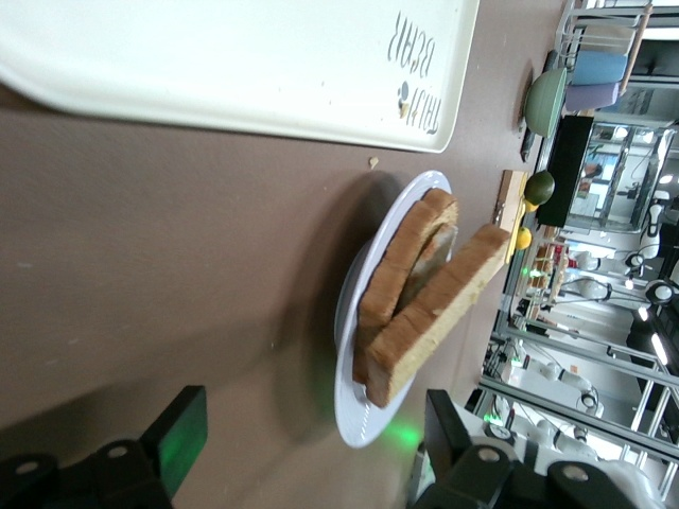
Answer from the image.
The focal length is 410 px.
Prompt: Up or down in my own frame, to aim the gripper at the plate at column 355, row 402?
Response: down

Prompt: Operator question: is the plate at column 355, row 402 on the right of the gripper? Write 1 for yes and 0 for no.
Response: 1

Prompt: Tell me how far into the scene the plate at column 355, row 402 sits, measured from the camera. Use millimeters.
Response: 289 millimeters

